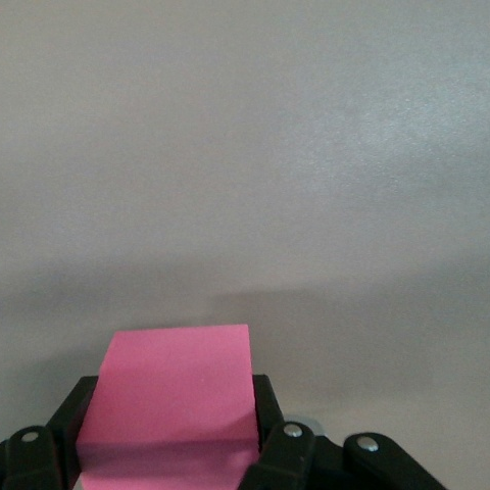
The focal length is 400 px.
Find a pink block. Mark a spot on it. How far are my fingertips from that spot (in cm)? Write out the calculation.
Where the fingertips would meet: pixel (174, 390), depth ≈ 16.4 cm
Pink block: pixel (169, 424), depth ≈ 12.9 cm
Forward = object depth − fingertip depth = 12.9 − 16.4 = -3.5 cm
Right of the fingertips ≈ 0.1 cm
Down from the fingertips ≈ -0.2 cm
Straight-line distance = √(forward² + right² + down²) = √((-3.5)² + 0.1² + (-0.2)²) = 3.5 cm
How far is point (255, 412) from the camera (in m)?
0.129
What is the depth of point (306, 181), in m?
0.231
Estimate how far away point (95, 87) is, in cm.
24.0
